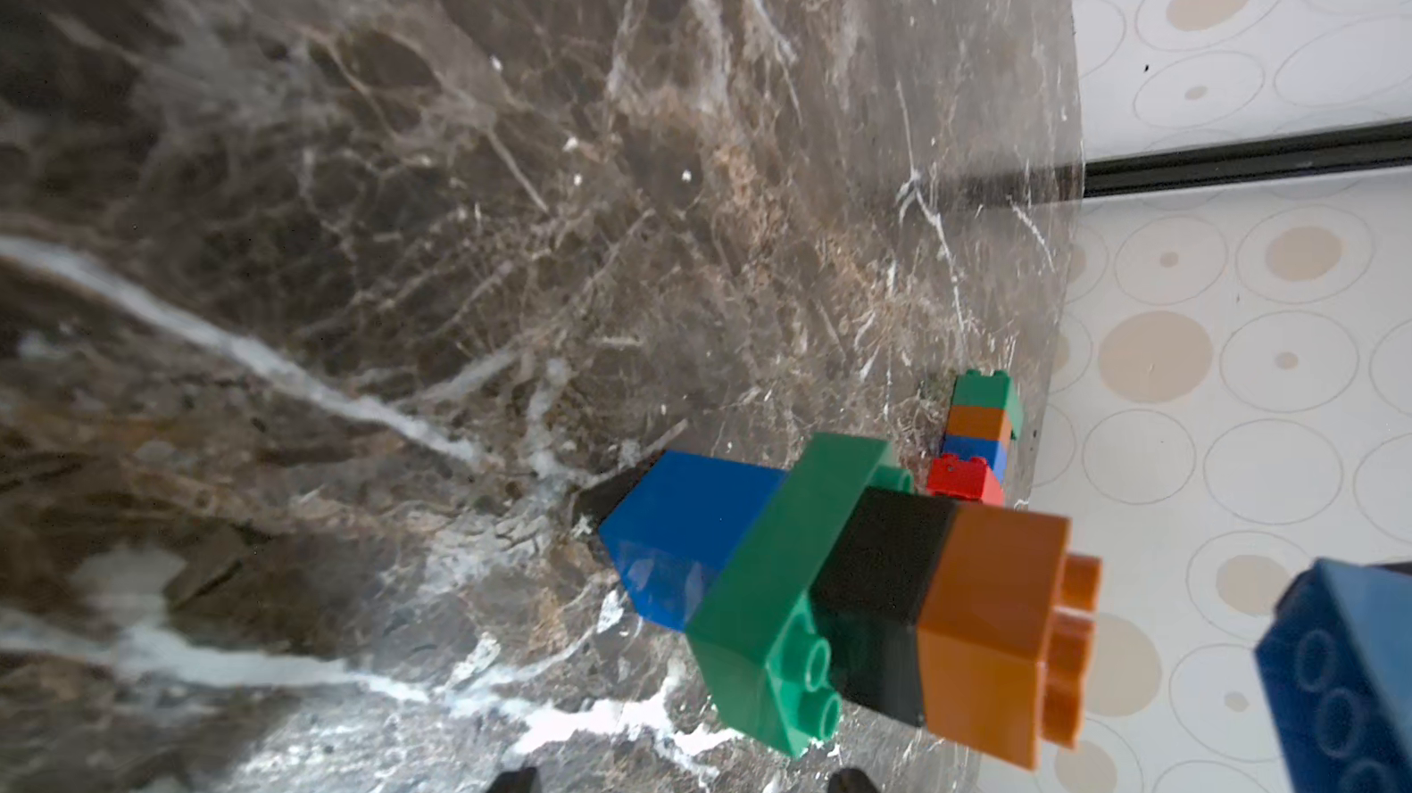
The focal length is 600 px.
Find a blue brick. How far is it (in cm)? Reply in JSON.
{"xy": [676, 526], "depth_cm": 14.3}
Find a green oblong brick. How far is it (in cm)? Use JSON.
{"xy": [753, 634], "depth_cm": 11.1}
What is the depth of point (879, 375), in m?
0.284
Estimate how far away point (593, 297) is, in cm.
14.0
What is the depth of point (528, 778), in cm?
9.1
